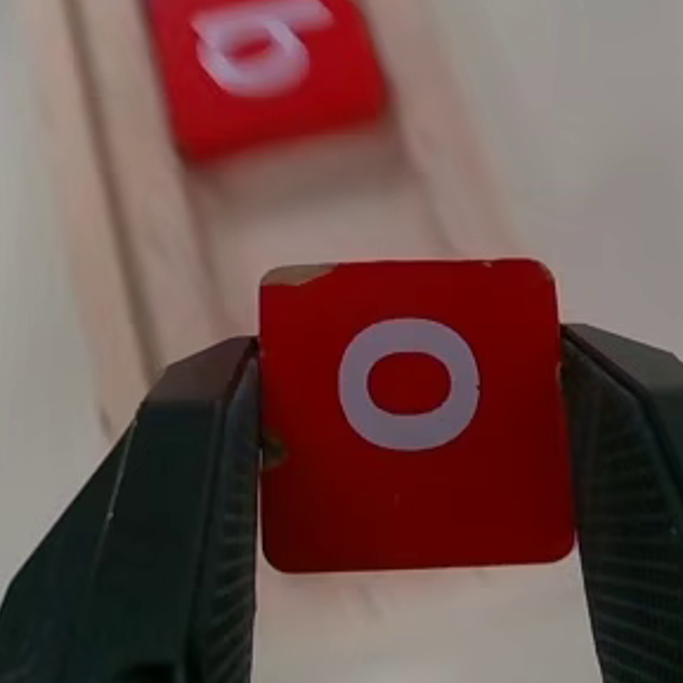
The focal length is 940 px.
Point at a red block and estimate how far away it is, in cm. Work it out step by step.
Pixel: (410, 374)
Edges: (408, 264), (419, 566)
Span in pixels = sqrt((419 - 408)**2 + (566 - 264)**2) = 302 px
Physical span ~ 3.1 cm
Depth = focal length * physical span / span in pixels = 940 * 3.1 / 302 = 9.6 cm
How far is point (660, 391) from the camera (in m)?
0.07
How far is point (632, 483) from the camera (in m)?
0.07
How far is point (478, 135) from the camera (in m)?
0.15
